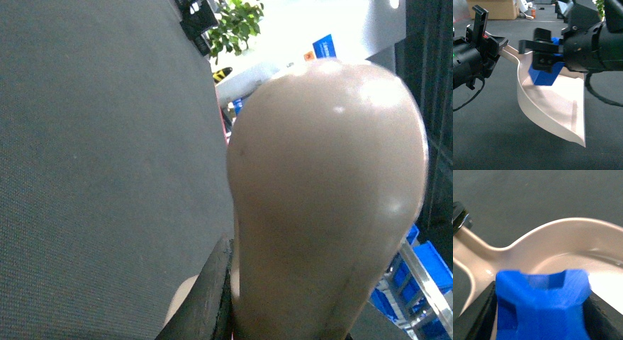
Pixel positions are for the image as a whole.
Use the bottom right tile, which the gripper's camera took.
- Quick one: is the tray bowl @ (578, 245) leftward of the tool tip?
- No
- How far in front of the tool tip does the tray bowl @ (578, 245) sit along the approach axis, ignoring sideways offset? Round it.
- Ignoring sideways offset, the tray bowl @ (578, 245) is ahead of the fingertips along the approach axis by 0.07 metres.
